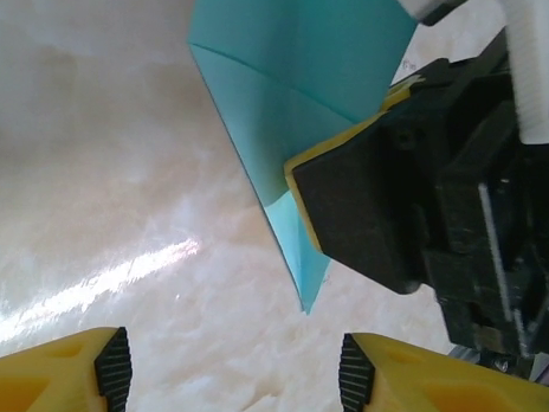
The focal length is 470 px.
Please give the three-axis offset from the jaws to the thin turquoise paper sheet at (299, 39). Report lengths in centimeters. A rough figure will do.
right by 3 centimetres, then up by 4 centimetres, then forward by 13 centimetres
